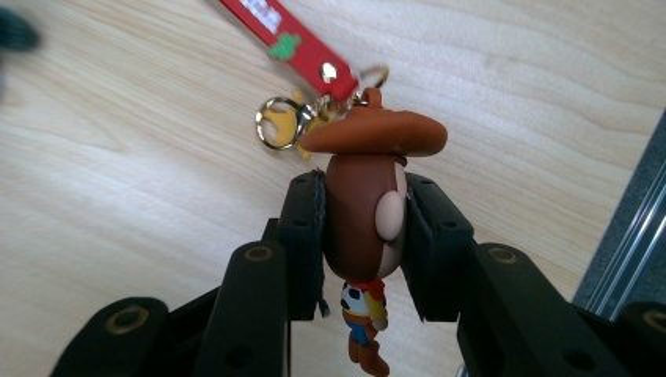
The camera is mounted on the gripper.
(1) Can you tell how far pixel x=619, y=71 is from the camera in inches? No need to be exact. Leave out the unit.
Solution: 6
(2) In this image, is pixel x=195, y=340 over 4 inches away from the camera?
Solution: no
(3) Looking at this photo, what's the depth of pixel x=120, y=266 in inches? No need to be exact. Leave out the unit.
Solution: 6
(4) Estimate how far from the lens pixel x=586, y=101 is. (in inches) No need to be exact. Leave out the unit.
Solution: 6
